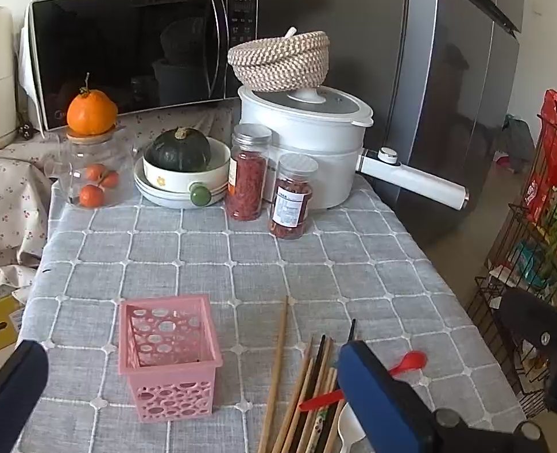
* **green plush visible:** 0.
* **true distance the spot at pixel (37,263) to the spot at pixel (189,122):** 43.7 cm.
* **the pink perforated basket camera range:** 32.0 cm.
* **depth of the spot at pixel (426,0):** 53.2 cm.
